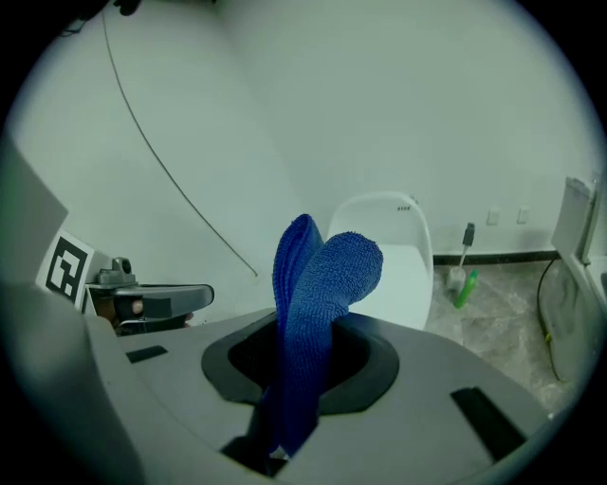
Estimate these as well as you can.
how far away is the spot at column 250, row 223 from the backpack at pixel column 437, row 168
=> I can't tell, because I don't see any backpack.
cloth visible?
=> yes
